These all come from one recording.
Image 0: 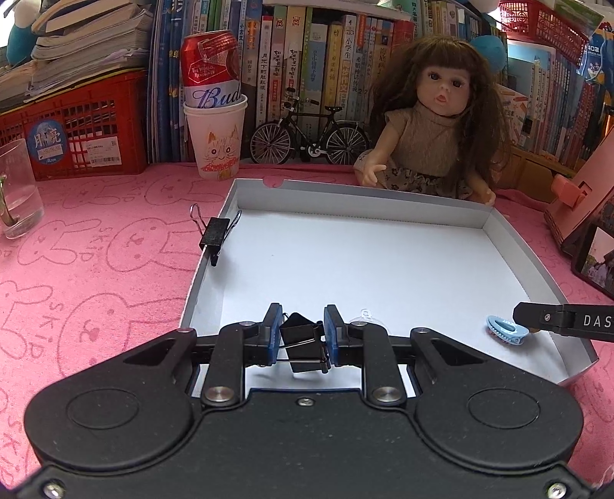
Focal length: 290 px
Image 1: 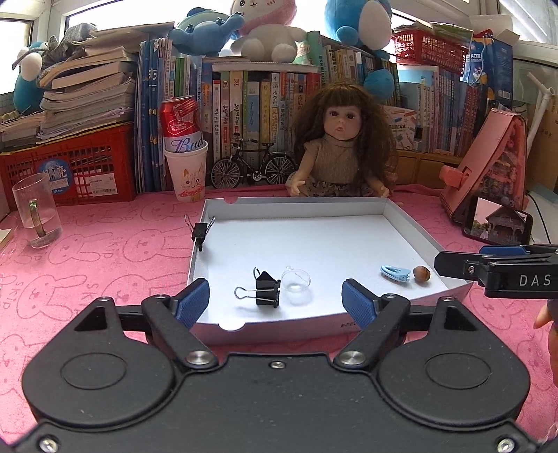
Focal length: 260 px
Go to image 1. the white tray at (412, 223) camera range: 35.3 cm
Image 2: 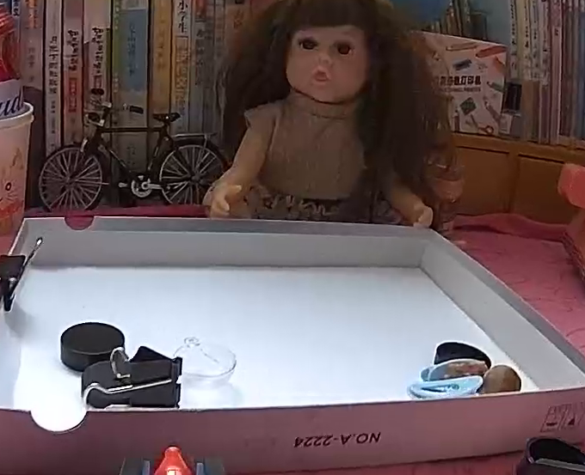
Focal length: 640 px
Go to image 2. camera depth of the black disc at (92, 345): 30.2 cm
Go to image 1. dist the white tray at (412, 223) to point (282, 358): 35.6 cm
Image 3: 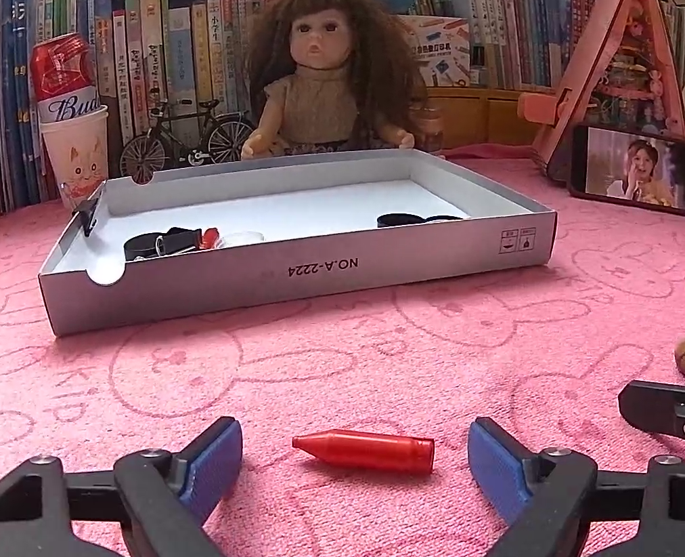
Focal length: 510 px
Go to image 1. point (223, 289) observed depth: 25.8 cm
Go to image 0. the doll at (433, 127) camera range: 30.2 cm
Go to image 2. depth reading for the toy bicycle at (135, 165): 56.5 cm
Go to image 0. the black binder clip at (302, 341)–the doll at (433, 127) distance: 29.5 cm
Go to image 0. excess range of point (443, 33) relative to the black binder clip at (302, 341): 19.6 cm
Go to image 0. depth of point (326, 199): 28.4 cm
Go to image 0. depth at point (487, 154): 29.9 cm
